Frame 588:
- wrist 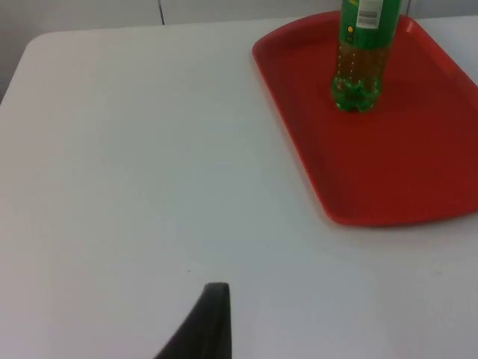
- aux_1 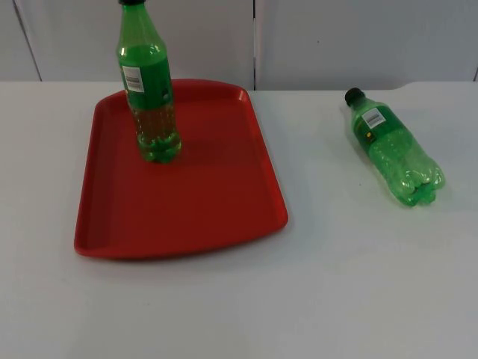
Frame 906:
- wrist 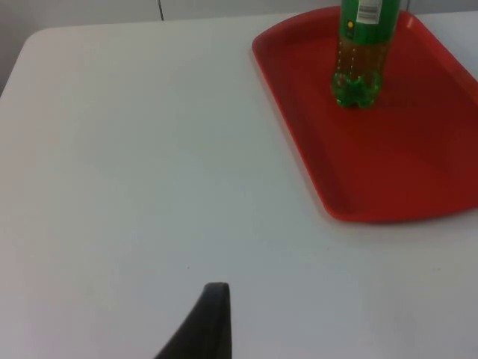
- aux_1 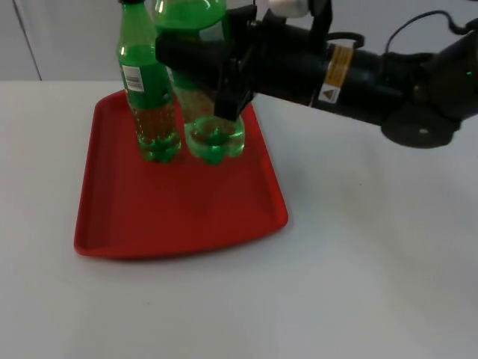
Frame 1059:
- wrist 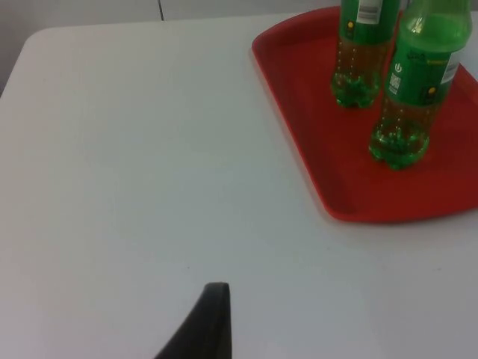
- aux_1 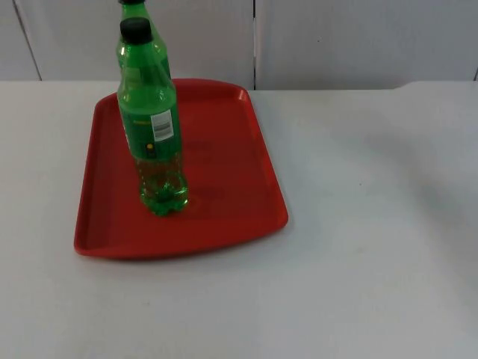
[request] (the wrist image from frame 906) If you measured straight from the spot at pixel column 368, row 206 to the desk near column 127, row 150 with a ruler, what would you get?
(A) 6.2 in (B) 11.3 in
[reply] (B)
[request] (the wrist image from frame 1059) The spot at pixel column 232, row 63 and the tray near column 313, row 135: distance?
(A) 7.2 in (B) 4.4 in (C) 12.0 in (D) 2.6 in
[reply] (A)
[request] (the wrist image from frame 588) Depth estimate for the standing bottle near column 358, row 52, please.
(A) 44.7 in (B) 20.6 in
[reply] (B)
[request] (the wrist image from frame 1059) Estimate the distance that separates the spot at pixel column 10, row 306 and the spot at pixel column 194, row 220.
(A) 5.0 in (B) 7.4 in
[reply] (B)
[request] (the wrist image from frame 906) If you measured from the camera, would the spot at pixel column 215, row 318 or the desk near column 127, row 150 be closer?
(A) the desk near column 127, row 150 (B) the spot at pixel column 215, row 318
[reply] (B)
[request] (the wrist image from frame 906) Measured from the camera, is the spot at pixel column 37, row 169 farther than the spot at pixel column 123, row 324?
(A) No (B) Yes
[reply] (B)
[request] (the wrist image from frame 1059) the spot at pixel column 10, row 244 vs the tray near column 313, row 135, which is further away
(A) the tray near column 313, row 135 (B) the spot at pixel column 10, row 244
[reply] (A)
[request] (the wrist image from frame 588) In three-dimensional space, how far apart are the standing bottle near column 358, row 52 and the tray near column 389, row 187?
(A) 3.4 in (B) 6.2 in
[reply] (B)
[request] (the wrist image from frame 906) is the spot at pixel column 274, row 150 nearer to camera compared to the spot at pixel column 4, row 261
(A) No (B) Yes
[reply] (A)
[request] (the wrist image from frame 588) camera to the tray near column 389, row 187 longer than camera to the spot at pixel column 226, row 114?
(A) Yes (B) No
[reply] (B)
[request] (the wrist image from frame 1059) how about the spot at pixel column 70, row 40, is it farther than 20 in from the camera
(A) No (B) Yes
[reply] (B)
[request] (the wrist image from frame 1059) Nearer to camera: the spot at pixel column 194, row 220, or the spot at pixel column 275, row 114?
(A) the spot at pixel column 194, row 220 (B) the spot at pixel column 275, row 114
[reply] (A)
